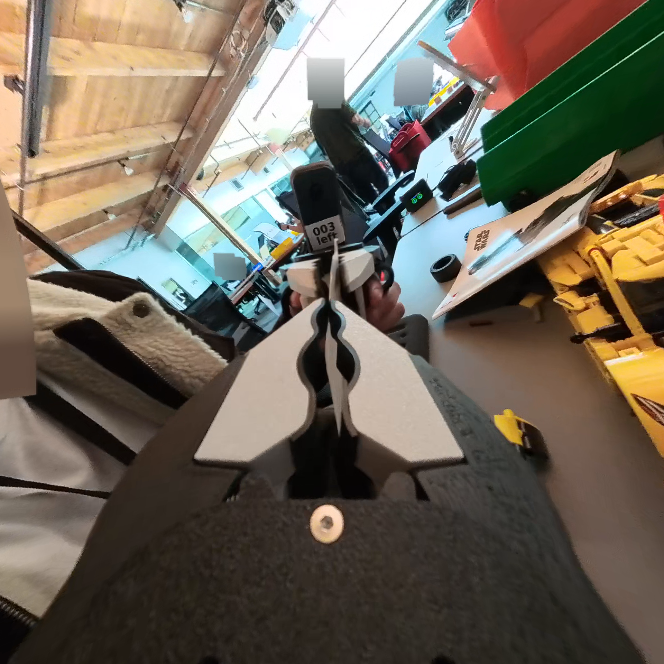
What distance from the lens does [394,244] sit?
99.8 centimetres

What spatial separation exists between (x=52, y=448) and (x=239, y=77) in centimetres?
572.7

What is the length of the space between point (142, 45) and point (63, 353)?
4.964 metres

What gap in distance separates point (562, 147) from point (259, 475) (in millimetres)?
513

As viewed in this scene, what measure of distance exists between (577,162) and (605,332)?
34.0cm

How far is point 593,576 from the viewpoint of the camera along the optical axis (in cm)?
13.8

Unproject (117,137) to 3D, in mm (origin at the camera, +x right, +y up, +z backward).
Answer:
(-2990, 2716, -3882)

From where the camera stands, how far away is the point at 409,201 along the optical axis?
795mm

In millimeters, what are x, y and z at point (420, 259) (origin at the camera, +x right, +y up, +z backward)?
(175, 145, -553)

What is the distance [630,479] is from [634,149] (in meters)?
0.417

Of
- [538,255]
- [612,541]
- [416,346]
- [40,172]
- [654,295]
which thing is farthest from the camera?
[40,172]

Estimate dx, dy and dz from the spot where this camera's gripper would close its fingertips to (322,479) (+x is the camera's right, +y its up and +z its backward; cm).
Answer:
(-0.8, -15.5, -11.2)

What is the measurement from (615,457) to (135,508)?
0.766ft

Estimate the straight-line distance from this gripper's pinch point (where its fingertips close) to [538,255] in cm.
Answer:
23.0

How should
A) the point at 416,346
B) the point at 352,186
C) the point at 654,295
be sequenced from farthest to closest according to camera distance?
the point at 352,186 > the point at 416,346 > the point at 654,295

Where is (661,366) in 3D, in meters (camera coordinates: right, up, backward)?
(0.163, -0.017, -0.138)

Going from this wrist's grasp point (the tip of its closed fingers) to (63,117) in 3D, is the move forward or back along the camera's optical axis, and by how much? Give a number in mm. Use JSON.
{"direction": "forward", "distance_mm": 2998}

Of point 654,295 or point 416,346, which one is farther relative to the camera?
point 416,346

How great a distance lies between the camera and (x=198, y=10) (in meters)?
3.448

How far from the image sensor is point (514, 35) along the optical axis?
67.4 centimetres

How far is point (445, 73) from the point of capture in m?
3.197

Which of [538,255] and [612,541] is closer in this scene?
[612,541]

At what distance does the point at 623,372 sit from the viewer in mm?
147

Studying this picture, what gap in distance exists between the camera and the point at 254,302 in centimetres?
484.0

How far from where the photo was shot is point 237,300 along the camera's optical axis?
2.293m

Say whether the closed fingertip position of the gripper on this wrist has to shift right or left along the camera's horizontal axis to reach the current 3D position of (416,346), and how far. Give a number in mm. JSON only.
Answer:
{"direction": "right", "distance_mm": 102}

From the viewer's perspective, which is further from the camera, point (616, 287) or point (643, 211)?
point (643, 211)
